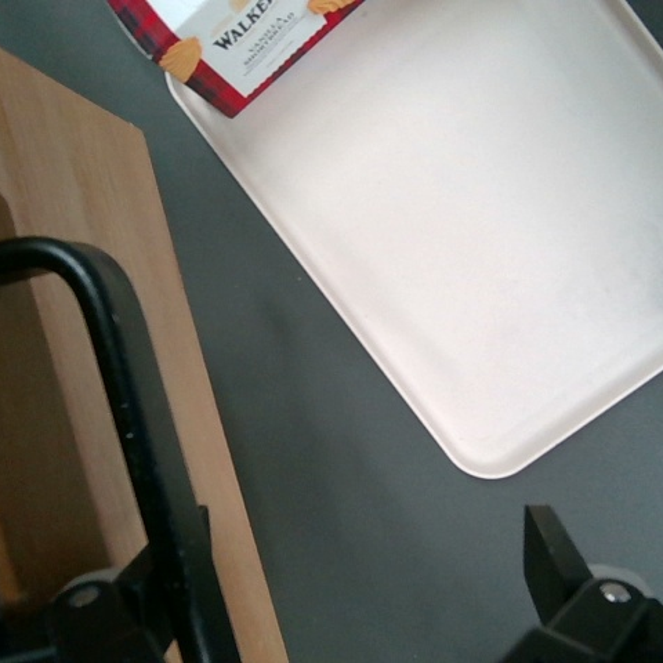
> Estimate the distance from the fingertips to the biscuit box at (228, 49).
28.0 cm
